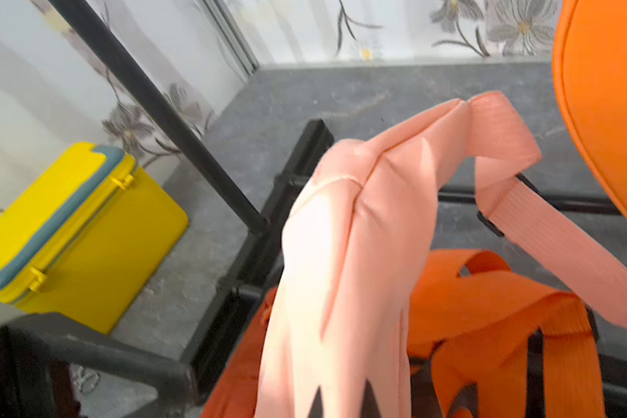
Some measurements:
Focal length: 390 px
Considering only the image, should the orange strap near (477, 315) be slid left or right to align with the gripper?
left
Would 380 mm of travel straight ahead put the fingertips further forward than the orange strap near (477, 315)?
yes
